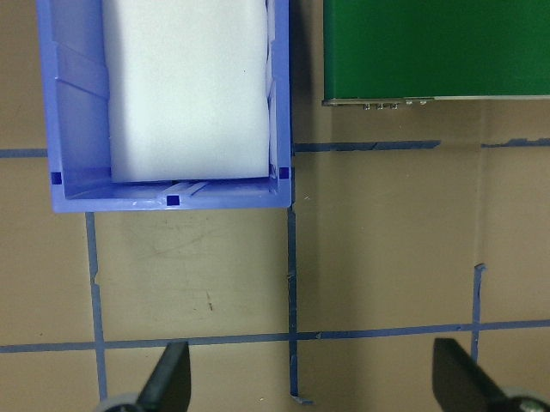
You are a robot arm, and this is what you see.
Between point 475,392 and point 492,88, the more distant from the lens is point 492,88.
In the comparison between point 58,186 and point 363,396, the closer to the camera is point 58,186.
The distance of point 68,378 from point 363,396 is about 0.379 m.
From the lens, point 247,282 is about 0.494 m away.
Along the camera's viewing axis, point 68,378 is 0.499 m out.
